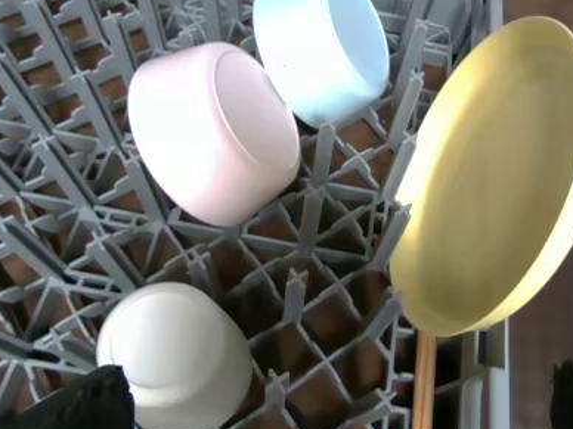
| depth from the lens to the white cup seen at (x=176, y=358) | 21.5 centimetres |
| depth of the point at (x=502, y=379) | 22.4 centimetres |
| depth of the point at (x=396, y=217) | 27.7 centimetres |
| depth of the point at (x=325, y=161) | 33.0 centimetres |
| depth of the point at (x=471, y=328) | 21.4 centimetres |
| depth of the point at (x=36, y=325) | 32.1 centimetres |
